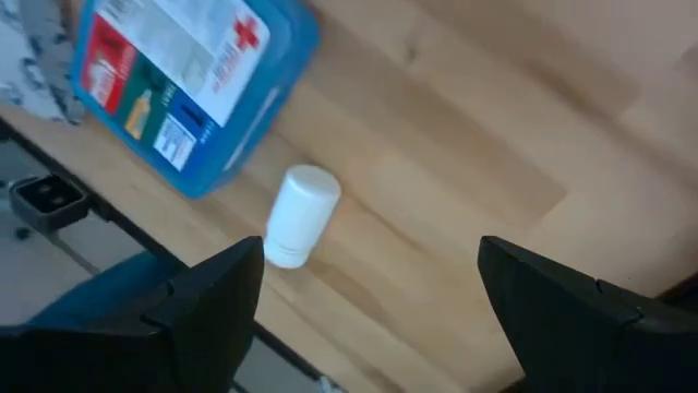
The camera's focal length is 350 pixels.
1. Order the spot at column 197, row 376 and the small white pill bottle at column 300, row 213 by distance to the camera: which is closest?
The spot at column 197, row 376 is closer to the camera.
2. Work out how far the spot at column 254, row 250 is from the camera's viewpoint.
Estimated at 0.096 m.
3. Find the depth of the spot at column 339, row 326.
Its depth is about 0.315 m.
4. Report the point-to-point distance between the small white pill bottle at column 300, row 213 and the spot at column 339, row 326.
About 0.135 m apart.
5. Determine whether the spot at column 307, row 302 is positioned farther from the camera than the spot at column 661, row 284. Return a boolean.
True
